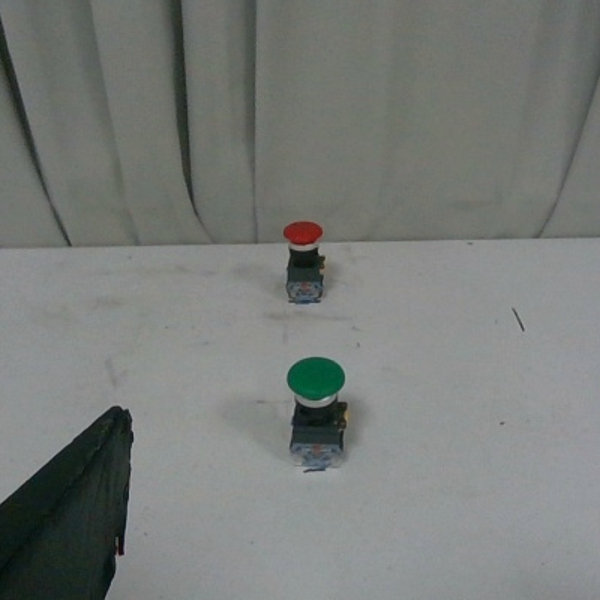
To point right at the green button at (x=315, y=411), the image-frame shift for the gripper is down.
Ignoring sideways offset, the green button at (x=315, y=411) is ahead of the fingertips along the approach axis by 220 mm.
